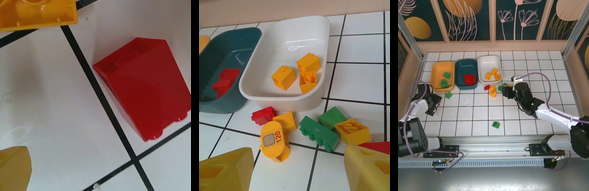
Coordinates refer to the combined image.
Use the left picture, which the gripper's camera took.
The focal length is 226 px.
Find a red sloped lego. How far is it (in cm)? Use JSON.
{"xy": [144, 87], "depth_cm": 9.8}
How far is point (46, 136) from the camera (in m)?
0.12
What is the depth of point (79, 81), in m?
0.12
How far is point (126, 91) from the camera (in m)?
0.10
